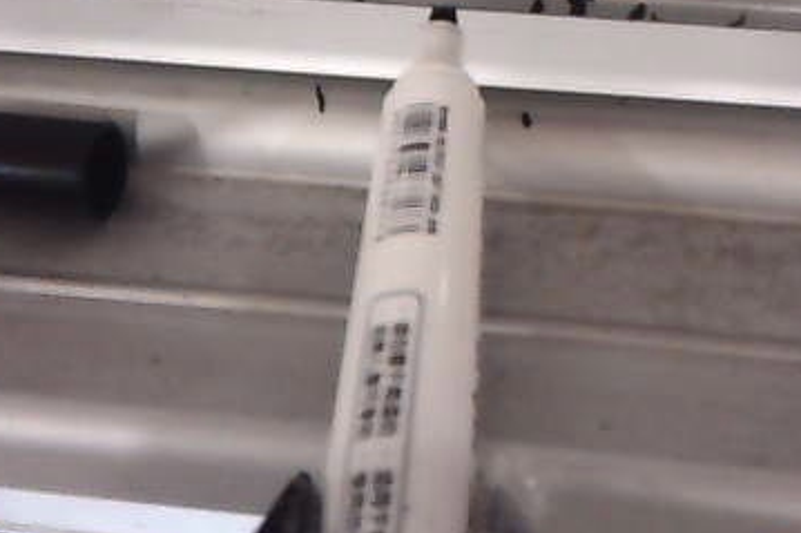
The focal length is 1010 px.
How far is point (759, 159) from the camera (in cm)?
15.6
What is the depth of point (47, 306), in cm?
13.7
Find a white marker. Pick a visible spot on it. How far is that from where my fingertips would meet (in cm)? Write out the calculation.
Where the fingertips would meet: pixel (386, 518), depth: about 9.6 cm
White marker: pixel (402, 438), depth: about 9.7 cm
Forward = object depth - fingertip depth = 9.7 - 9.6 = 0.1 cm
Right of the fingertips: about 0.1 cm
Down from the fingertips: about -0.7 cm
Total distance = sqrt(forward^2 + right^2 + down^2) = sqrt(0.1^2 + 0.1^2 + (-0.7)^2) = 0.7 cm
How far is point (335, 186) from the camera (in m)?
0.156
